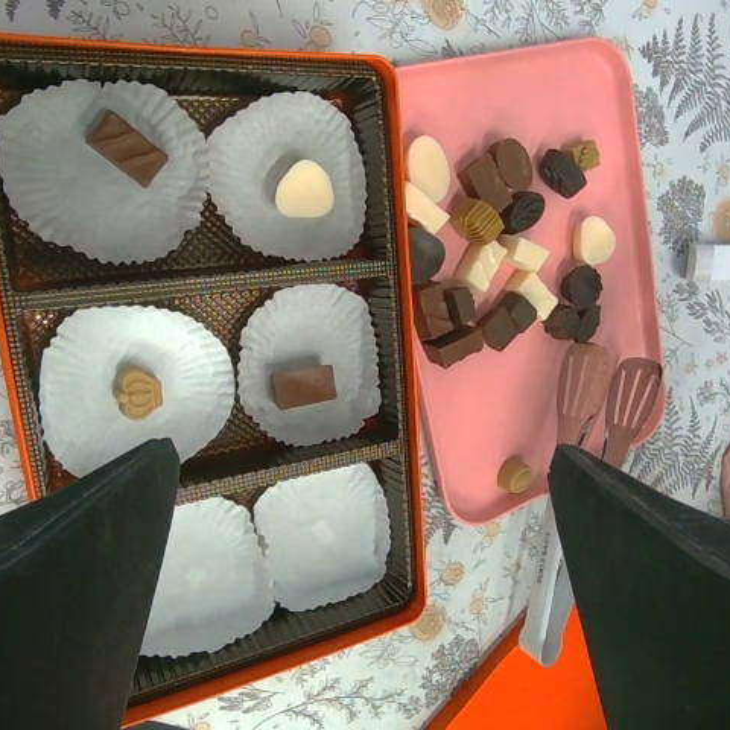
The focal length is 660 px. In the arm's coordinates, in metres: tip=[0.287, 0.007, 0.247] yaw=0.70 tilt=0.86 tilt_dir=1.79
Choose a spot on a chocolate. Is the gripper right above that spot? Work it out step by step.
Chocolate: pixel (114, 137)
Where the gripper would land: (169, 356)
Error right in the picture ~ -0.023 m
Error up in the picture ~ 0.109 m
Picture right, in the arm's axes = (cos(yaw), sin(yaw)) = (cos(0.70), sin(0.70)) = (0.765, 0.644)
Picture up, in the arm's axes = (-sin(yaw), cos(yaw)) = (-0.644, 0.765)
Move = error right * picture right + error up * picture up = -0.023 * (0.765, 0.644) + 0.109 * (-0.644, 0.765) = (-0.088, 0.069) m
Goal = tip + move = (0.287, 0.007) + (-0.088, 0.069) = (0.199, 0.076) m
Distance to move = sqrt((-0.088)**2 + 0.069**2) = 0.112 m
Lined up (within 0.02 m)? 0.112 >= 0.02, so no
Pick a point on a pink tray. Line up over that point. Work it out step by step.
Pink tray: pixel (545, 95)
Where the gripper would land: (169, 356)
Error right in the picture ~ 0.255 m
Error up in the picture ~ 0.167 m
Picture right, in the arm's axes = (cos(yaw), sin(yaw)) = (cos(0.70), sin(0.70)) = (0.765, 0.644)
Picture up, in the arm's axes = (-sin(yaw), cos(yaw)) = (-0.644, 0.765)
Move = error right * picture right + error up * picture up = 0.255 * (0.765, 0.644) + 0.167 * (-0.644, 0.765) = (0.088, 0.292) m
Goal = tip + move = (0.287, 0.007) + (0.088, 0.292) = (0.375, 0.299) m
Distance to move = sqrt(0.088**2 + 0.292**2) = 0.305 m
Lined up before moving (within 0.02 m)? 0.305 >= 0.02, so no
